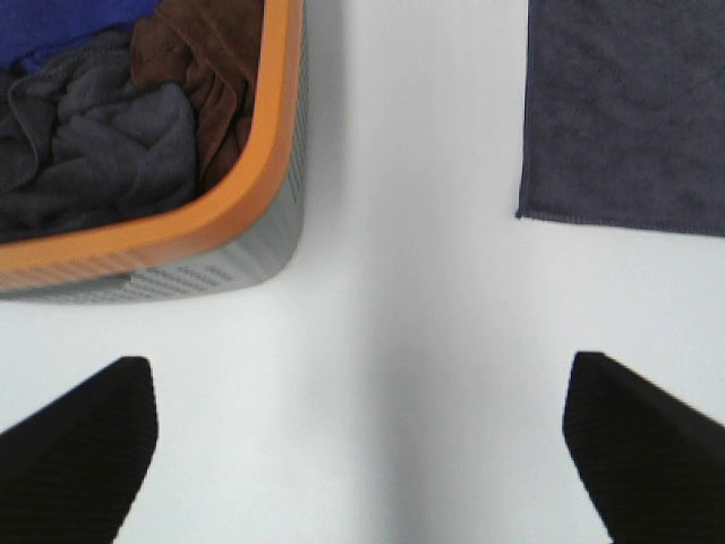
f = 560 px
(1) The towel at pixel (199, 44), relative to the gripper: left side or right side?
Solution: Left.
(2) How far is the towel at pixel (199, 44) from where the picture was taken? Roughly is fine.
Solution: About 329 mm.
